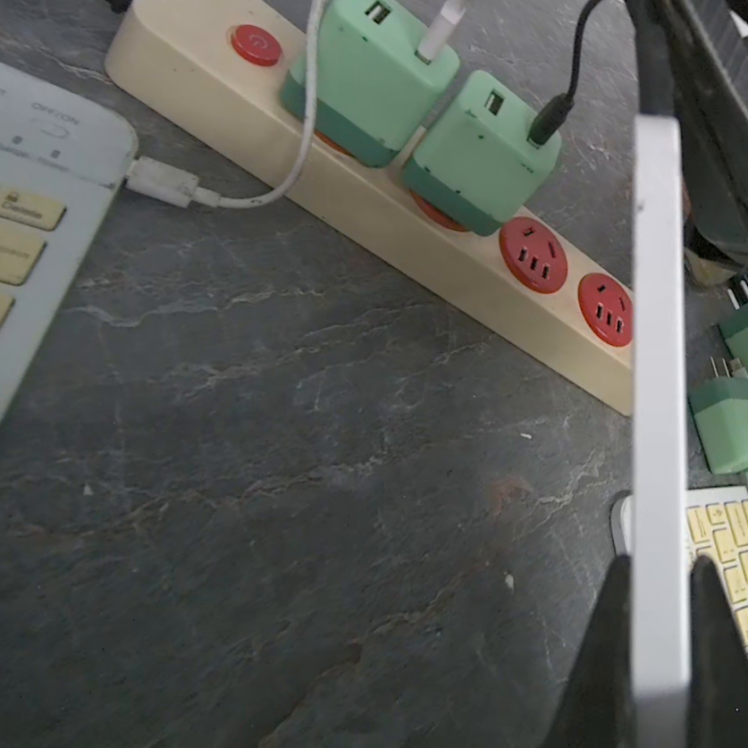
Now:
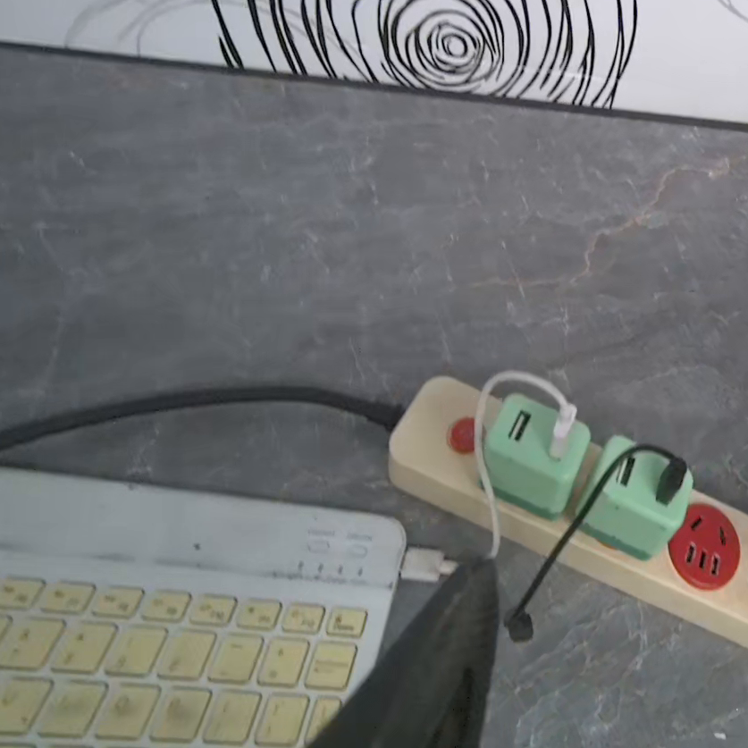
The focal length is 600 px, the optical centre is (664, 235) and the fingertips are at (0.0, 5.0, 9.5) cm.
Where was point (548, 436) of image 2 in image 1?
[420, 30]
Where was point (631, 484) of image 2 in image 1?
[501, 117]
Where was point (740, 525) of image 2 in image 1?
[567, 250]
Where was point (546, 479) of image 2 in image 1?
[407, 80]
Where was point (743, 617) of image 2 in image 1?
[567, 322]
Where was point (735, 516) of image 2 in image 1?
[563, 243]
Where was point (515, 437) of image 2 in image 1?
[374, 19]
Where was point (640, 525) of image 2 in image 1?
[503, 165]
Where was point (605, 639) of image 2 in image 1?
[409, 329]
